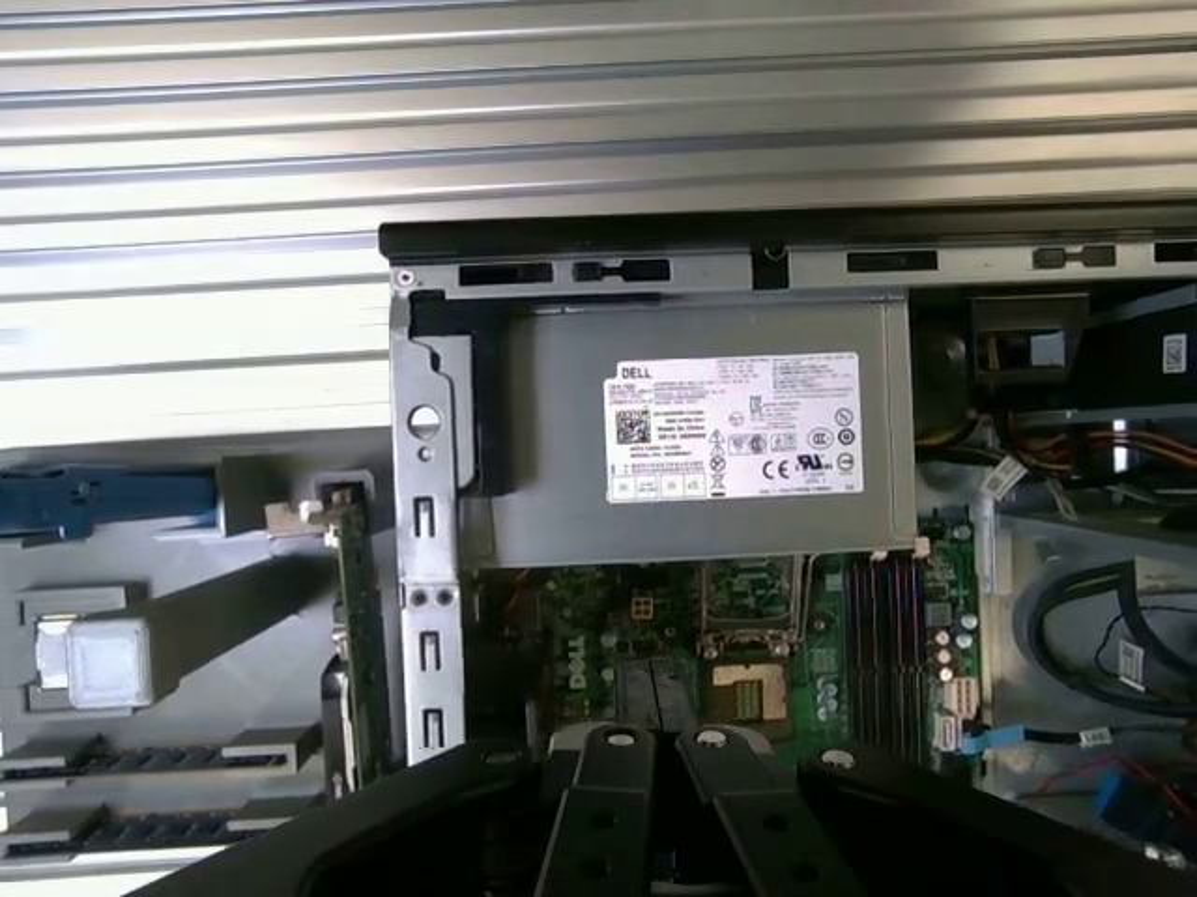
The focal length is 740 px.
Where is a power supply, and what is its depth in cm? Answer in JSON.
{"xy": [694, 440], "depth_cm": 22.4}
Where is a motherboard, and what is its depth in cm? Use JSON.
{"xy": [616, 647], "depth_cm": 36.6}
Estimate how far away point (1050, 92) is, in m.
0.377
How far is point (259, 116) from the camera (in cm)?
37.6
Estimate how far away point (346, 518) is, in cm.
30.5
